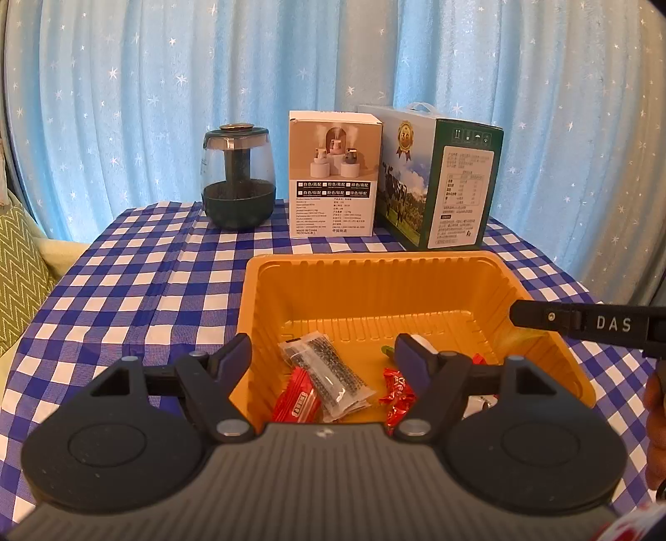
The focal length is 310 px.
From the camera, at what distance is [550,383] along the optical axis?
66 mm

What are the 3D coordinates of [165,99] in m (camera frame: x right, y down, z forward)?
(-0.416, -0.431, 0.656)

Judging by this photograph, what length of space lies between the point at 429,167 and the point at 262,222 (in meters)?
0.29

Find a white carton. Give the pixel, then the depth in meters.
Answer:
[333,175], 0.444 meters

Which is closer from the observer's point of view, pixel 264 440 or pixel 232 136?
pixel 264 440

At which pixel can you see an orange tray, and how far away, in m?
(374, 283), 0.312 m

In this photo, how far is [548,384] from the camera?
0.07m

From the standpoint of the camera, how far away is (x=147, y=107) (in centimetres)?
66.8

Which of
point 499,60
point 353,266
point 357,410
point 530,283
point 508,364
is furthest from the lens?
point 499,60

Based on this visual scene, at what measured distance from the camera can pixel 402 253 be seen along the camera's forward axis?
0.31 metres

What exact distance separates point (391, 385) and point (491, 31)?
750 millimetres

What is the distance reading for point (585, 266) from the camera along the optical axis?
0.86 m

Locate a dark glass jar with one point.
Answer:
(238, 178)

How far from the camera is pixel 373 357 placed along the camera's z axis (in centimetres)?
28.3

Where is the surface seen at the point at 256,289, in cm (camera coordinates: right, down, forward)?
(-5.7, 2.2, 26.0)

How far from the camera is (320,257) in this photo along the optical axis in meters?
0.30

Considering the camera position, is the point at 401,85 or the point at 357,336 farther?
the point at 401,85

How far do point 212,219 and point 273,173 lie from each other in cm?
13.0

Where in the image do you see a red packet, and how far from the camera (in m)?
(298,401), 0.183 m

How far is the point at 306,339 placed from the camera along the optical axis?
0.903 feet

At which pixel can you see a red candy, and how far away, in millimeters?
(397,389), 231 millimeters

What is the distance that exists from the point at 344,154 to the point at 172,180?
592 mm

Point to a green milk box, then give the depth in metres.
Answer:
(433, 178), 0.381 metres
